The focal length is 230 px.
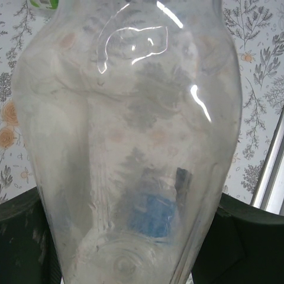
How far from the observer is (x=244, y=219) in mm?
72

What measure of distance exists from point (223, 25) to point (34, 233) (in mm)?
426

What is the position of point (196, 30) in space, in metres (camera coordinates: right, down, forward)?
(0.081, -0.166, 0.352)

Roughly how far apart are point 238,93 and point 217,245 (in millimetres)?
333

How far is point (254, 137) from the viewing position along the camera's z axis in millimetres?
369

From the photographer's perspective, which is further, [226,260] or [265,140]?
[265,140]

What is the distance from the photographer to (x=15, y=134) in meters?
0.337

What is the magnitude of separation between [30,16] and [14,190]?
0.287 metres

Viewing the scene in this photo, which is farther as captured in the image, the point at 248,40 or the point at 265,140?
the point at 248,40

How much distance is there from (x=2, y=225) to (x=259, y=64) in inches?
16.90

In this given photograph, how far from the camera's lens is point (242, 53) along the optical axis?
1.286ft

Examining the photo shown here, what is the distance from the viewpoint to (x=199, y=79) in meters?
0.328

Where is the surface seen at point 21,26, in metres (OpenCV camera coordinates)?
(-0.200, -0.192, 0.368)

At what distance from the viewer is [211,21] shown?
38.2 centimetres

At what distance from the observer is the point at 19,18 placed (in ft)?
1.216

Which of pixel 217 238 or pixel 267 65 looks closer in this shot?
pixel 217 238

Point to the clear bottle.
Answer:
(131, 148)

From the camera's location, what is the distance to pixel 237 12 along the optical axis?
1.330 ft
